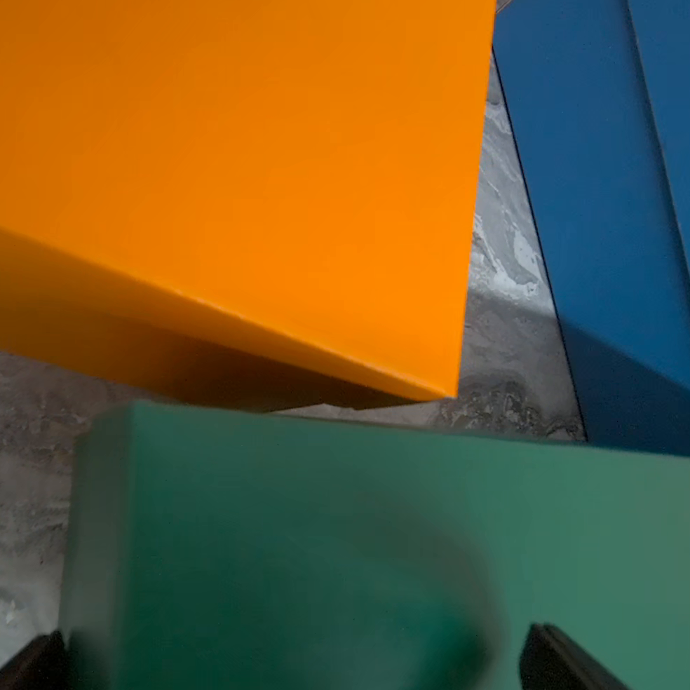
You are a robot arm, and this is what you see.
Question: Across and up/down, how far is the orange box at (x=132, y=170) from where the TCP is pointing?
Answer: 2.6 cm to the left and 8.2 cm up

Question: how far forward along the approach axis is the orange box at (x=132, y=170) relative to the finger tips
Answer: 1.7 cm

